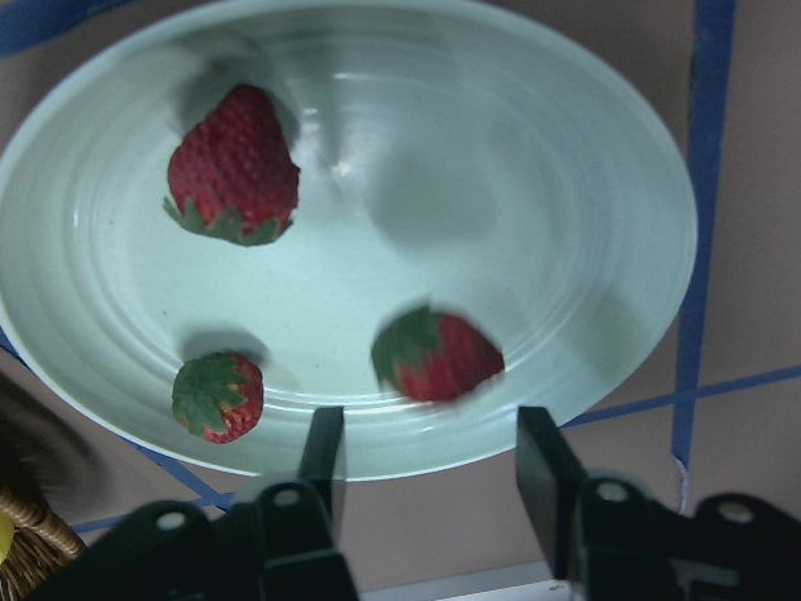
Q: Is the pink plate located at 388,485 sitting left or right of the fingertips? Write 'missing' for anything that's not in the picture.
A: missing
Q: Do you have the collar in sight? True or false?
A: false
Q: In the left-right direction, how far is the glossy plate located at 590,141 from the fingers? Write 'missing' for anything that's not in the picture.
A: Roughly 3.9 cm to the right for the glossy plate located at 590,141.
